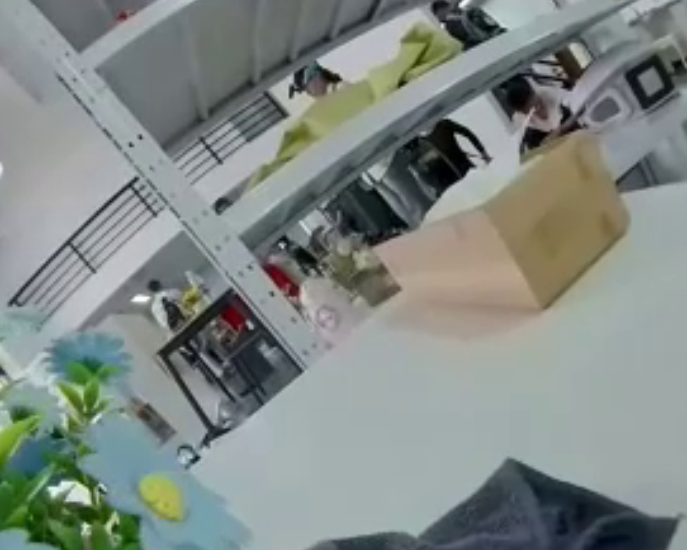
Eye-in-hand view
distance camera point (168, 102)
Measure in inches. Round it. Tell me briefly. From where the picture was taken, point (168, 102) is about 40 in away.
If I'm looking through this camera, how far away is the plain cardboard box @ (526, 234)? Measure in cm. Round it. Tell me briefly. Seen from the camera, the plain cardboard box @ (526, 234) lies at a depth of 25 cm.
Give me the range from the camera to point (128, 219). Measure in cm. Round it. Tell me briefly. The range from the camera to point (128, 219) is 645 cm.
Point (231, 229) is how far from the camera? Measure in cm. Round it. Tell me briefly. The z-distance from the camera to point (231, 229) is 67 cm.
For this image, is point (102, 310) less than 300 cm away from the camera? Nope
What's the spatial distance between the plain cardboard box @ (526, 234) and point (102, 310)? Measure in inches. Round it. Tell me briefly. From the plain cardboard box @ (526, 234) to point (102, 310) it is 295 in.
